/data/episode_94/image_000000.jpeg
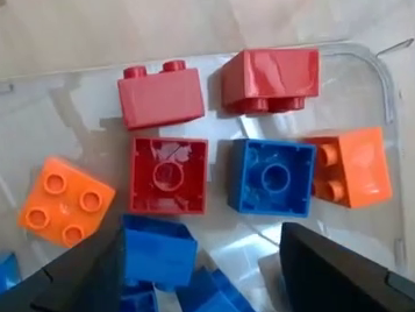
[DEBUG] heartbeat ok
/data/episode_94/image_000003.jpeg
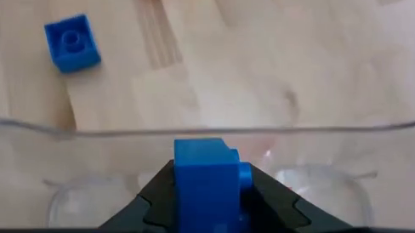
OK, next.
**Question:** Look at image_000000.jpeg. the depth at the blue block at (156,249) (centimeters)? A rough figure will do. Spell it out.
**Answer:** fifteen centimetres

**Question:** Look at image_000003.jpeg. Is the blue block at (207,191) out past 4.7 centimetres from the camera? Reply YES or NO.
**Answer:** YES

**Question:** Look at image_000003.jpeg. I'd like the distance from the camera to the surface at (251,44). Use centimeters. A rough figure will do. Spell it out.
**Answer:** twenty-four centimetres

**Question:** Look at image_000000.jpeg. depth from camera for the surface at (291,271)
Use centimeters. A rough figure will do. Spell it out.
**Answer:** ten centimetres

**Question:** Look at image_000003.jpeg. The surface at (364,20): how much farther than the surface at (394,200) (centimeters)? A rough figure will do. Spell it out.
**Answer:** five centimetres

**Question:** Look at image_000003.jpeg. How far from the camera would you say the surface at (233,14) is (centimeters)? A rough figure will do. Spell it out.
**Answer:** twenty-four centimetres

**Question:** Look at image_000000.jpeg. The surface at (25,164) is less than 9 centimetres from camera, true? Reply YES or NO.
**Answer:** NO

